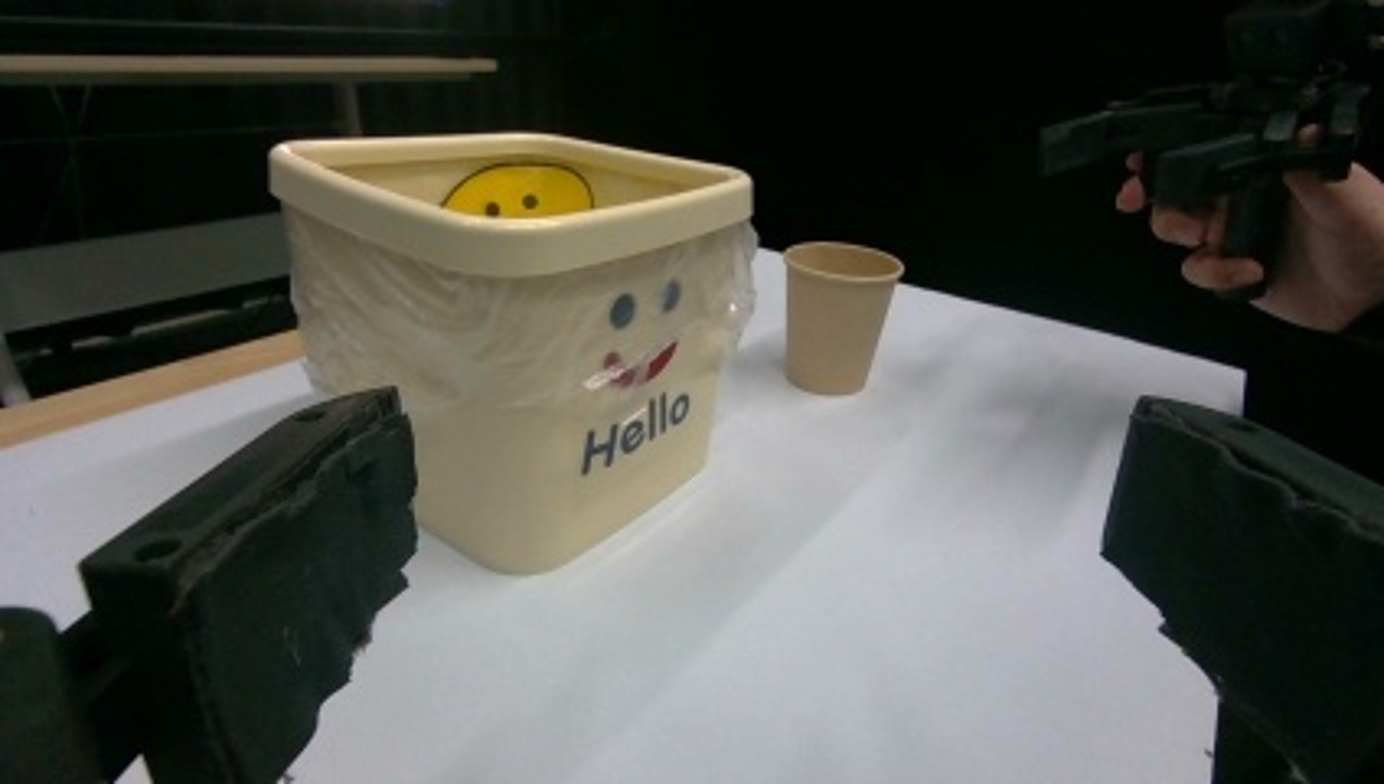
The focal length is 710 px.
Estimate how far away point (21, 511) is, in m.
0.304
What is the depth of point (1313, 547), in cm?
6.2
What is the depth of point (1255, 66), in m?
0.355
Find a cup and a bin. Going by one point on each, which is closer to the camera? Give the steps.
Cup: at (833, 351), depth ≈ 43.6 cm
Bin: at (520, 279), depth ≈ 23.3 cm
Compare the depths: 23.3 < 43.6
Answer: bin
